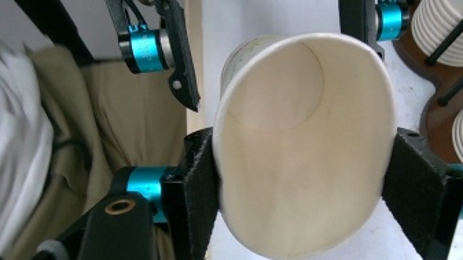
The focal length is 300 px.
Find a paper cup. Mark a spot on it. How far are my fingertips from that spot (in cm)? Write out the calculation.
Where the fingertips would meet: at (300, 182), depth ≈ 11.2 cm
Paper cup: at (302, 145), depth ≈ 14.4 cm
Ahead = object depth − fingertip depth = 14.4 − 11.2 = 3.2 cm
Right of the fingertips ≈ 0.4 cm
Down from the fingertips ≈ -1.6 cm
Distance = √(ahead² + right² + down²) = √(3.2² + 0.4² + (-1.6)²) = 3.6 cm
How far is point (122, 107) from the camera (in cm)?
34.9
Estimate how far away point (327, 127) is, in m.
0.136
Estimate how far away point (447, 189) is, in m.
0.071
